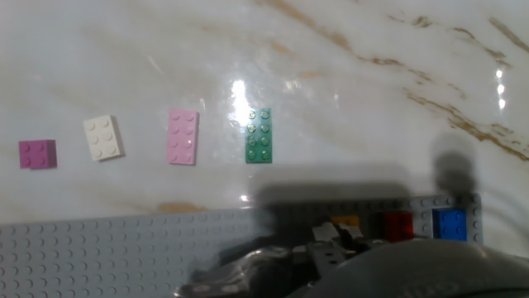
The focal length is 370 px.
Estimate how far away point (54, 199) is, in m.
0.22
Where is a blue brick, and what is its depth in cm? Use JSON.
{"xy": [449, 218], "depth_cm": 22.4}
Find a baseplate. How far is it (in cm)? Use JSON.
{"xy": [116, 257], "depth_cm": 22.3}
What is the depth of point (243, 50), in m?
0.23
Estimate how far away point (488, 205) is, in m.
0.23
